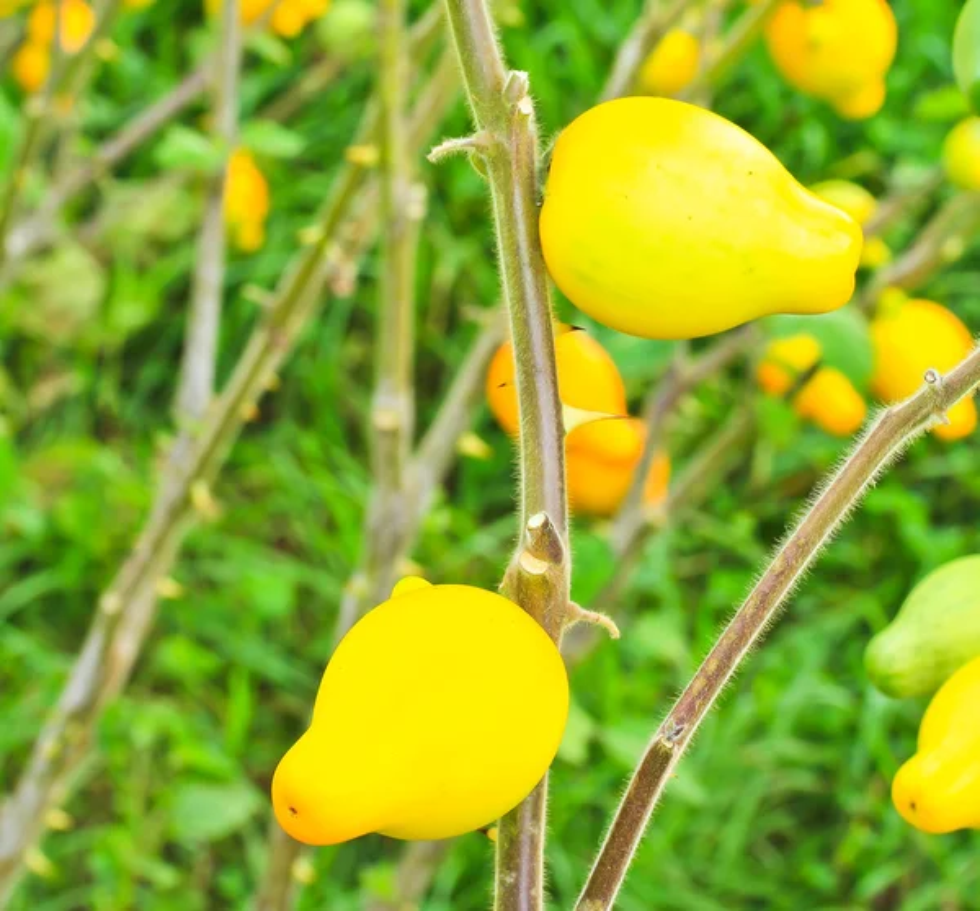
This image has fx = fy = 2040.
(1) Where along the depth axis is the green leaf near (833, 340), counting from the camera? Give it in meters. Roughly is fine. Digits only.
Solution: 0.59
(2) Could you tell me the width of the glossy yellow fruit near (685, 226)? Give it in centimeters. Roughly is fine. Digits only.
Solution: 4
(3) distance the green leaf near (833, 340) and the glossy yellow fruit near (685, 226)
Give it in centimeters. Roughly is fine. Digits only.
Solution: 21
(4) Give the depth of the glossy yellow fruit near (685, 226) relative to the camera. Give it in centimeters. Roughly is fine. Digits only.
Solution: 38
